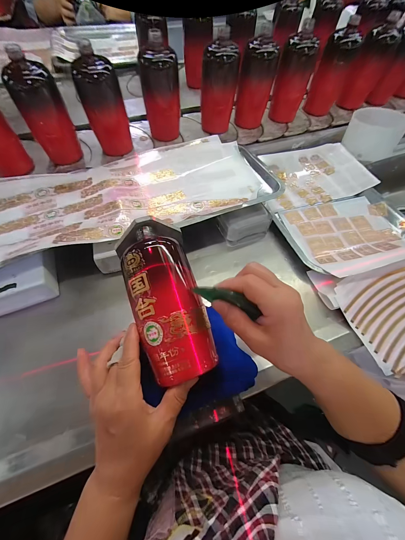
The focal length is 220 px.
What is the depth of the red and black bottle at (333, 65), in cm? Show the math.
Edges: (357, 15), (312, 115)
Physical size ≈ 29.5 cm
Apparent size = sqrt((357 - 312)^2 + (115 - 15)^2) = 110 px
Depth = focal length * physical size / apparent size = 220 * 29.5 / 110 = 59.0 cm
